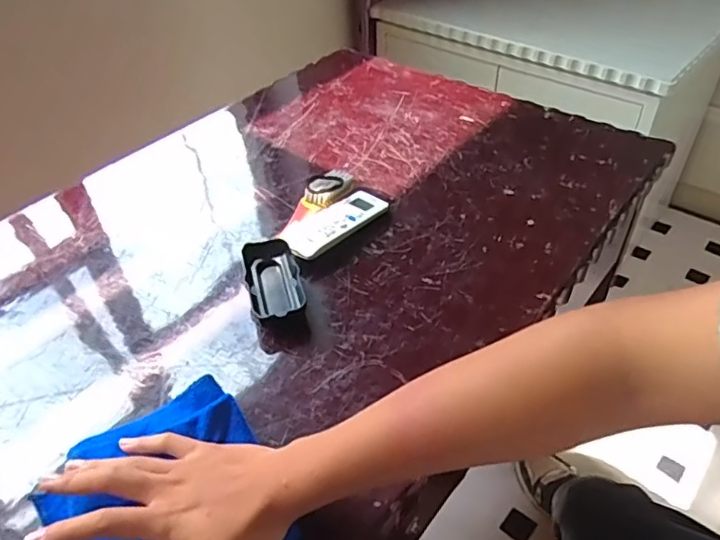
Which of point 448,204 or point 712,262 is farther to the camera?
point 712,262

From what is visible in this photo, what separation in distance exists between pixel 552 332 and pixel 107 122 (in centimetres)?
130.3

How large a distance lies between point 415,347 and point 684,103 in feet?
5.077

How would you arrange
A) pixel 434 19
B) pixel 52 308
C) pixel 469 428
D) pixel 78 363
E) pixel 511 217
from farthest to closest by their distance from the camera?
1. pixel 434 19
2. pixel 511 217
3. pixel 52 308
4. pixel 78 363
5. pixel 469 428

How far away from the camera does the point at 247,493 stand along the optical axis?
38.6 centimetres

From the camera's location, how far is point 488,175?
0.738 m

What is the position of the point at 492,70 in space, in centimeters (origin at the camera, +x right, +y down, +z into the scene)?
(31.4, -47.2, 136.8)

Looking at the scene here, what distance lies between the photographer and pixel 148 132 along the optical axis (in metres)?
1.378

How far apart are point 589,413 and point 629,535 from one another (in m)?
0.416

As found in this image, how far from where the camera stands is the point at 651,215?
176.8 centimetres

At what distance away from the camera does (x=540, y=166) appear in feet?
2.445

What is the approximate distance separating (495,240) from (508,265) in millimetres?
39

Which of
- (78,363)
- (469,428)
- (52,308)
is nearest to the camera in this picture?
(469,428)

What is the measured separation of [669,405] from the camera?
0.288 meters

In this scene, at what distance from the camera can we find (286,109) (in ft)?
2.865

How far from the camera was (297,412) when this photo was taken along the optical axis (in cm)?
49.0

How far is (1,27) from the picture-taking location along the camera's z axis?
1.186 metres

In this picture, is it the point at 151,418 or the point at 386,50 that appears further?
the point at 386,50

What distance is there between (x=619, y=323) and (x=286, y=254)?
377 mm

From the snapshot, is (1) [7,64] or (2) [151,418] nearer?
(2) [151,418]

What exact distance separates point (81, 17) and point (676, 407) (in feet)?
4.224

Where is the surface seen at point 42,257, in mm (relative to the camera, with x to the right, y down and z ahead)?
(-354, -14, 645)

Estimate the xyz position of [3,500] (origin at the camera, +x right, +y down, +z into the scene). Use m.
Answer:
(-0.271, 0.175, 0.440)
